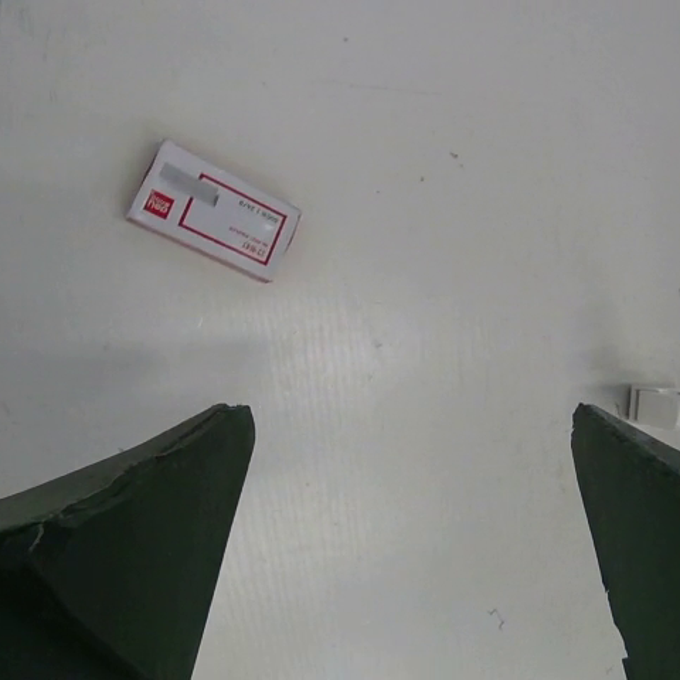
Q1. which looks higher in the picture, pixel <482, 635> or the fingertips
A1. the fingertips

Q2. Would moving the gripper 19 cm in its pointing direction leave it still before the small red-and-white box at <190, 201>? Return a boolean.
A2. false

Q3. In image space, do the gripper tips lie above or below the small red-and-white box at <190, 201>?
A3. below

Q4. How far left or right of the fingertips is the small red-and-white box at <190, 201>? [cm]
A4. left: 9.8 cm

